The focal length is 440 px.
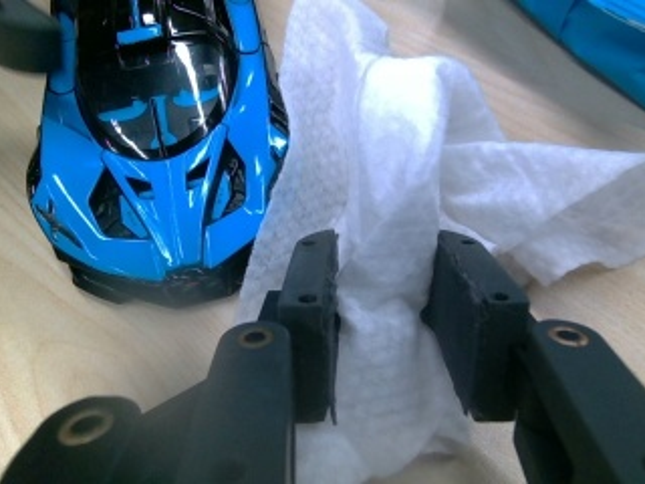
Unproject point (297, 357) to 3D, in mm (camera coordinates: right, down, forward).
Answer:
(-4, 17, 64)

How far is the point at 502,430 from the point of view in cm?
9.7

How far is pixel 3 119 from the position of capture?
0.155 m

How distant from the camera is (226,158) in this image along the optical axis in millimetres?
111

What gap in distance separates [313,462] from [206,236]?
0.056 m

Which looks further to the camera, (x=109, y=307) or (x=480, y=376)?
(x=109, y=307)

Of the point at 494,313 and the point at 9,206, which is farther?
the point at 9,206

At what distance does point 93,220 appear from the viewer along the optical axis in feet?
0.351

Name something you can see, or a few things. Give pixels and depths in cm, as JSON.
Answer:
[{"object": "car", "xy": [162, 132], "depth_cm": 11.3}, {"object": "bunched wipe", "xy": [404, 152], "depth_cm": 8.4}]

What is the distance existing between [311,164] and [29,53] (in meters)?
0.071

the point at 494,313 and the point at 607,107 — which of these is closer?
the point at 494,313

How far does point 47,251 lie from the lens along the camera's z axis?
13.0 centimetres

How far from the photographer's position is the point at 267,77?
0.397 feet

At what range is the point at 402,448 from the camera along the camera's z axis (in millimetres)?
81

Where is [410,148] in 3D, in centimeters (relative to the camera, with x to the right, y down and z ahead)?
(1.7, -1.8, 8.4)

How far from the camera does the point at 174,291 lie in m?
0.108

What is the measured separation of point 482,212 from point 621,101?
0.279 ft

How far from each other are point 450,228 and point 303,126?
41 mm
